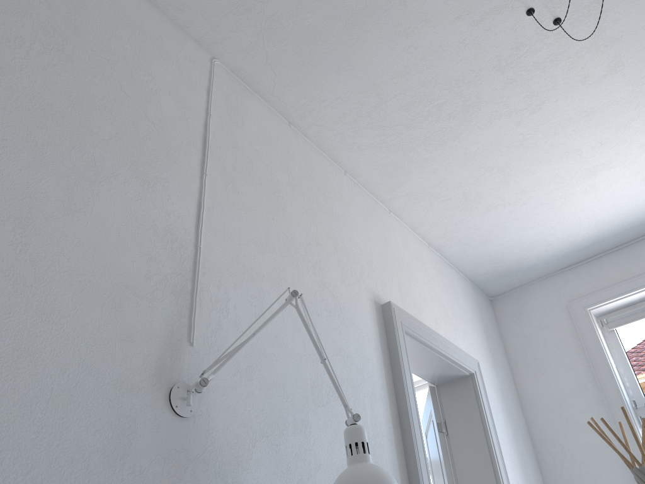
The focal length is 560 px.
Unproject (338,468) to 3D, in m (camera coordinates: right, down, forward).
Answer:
(0.05, 0.74, 1.87)

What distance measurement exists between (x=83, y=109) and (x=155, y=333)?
70 cm

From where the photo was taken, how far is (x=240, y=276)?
1.89m

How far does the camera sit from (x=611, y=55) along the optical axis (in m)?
2.52

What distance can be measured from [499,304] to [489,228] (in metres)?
0.88

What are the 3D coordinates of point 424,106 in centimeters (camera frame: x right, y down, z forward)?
(49, -67, 268)

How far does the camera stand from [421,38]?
2.39m

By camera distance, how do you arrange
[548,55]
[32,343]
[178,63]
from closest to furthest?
[32,343] → [178,63] → [548,55]

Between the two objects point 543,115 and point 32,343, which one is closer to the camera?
point 32,343

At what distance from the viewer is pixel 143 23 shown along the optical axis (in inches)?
81.8

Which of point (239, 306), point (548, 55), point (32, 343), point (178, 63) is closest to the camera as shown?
point (32, 343)

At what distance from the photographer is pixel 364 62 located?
246 cm

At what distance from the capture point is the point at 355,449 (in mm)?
1566

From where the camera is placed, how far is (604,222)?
354cm

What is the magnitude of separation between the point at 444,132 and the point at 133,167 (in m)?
1.68

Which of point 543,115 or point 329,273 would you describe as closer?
point 329,273

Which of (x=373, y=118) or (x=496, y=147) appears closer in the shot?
(x=373, y=118)

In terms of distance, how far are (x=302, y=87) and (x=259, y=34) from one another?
12.7 inches

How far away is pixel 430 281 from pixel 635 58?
1541 mm

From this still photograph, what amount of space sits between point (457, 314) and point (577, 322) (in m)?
0.87

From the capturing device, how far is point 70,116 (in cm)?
158

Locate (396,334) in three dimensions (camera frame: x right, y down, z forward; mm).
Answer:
(338, 400, 2549)

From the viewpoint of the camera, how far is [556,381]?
11.9 ft
